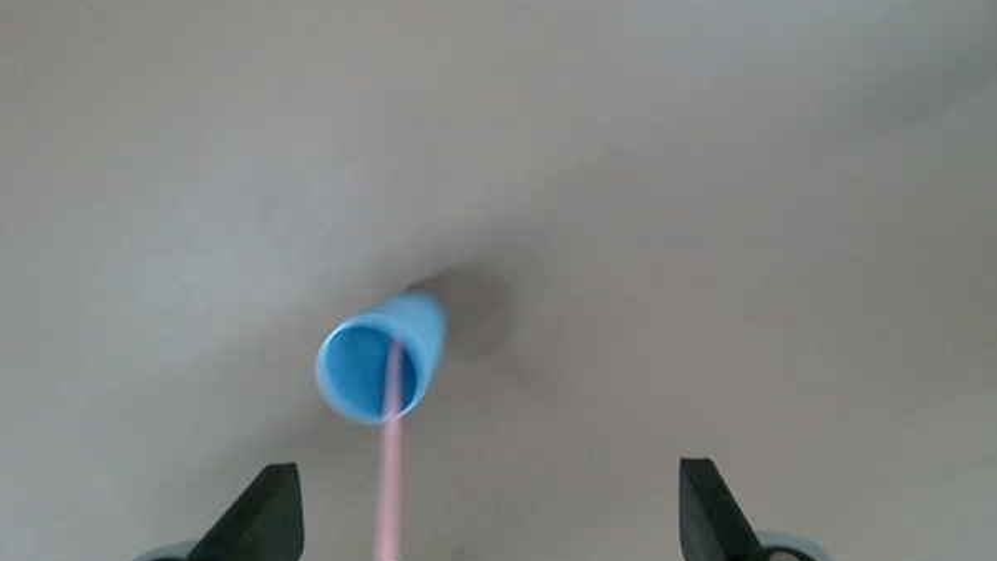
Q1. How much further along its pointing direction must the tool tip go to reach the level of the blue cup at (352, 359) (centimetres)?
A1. 32.0cm

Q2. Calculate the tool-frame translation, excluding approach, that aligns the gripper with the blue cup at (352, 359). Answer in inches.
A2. left 4.9in, down 2.8in

